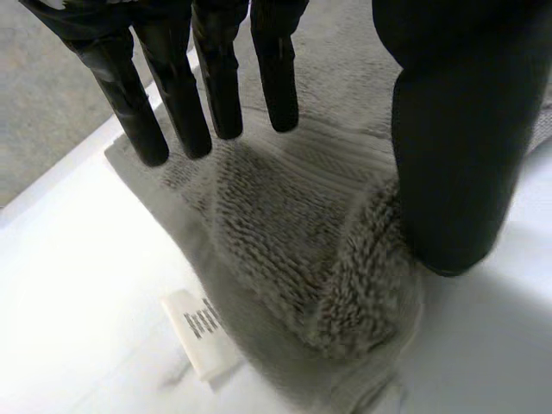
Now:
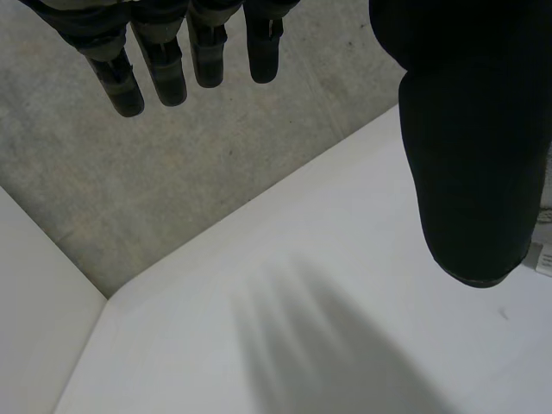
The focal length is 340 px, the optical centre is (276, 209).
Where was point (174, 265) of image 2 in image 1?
[45, 183]
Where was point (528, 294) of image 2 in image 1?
[372, 76]
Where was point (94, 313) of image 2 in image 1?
out of view
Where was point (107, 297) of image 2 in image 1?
out of view
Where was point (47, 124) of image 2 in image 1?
out of view
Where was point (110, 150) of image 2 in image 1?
out of view
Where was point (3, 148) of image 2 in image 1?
out of view
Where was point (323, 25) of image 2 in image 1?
out of view
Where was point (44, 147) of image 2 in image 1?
out of view
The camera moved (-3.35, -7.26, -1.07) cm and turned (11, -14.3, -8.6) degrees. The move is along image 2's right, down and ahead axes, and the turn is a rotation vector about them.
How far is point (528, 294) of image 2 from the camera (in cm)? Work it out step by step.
In image 1: (372, 76)
Lens distortion: small
Corrected for the turn = (372, 76) rotated by (-11, 14.3, 8.6) degrees = (480, 159)
Disparity in y = 159 - 294 = -135 px
Pixels from centre = 159 - 209 = -50 px
Depth = (focal length × move down - pixels from centre × move ahead) / disparity = (340 × (-7.26) - (-50) × (-1.07)) / (-135) = (-2468.4 - 53.5) / (-135) = -2521.9 / (-135) = 18.7 cm
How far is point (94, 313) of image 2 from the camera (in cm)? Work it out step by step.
In image 1: out of view, so can't triangulate
Estimated depth ≈ 58.2 cm
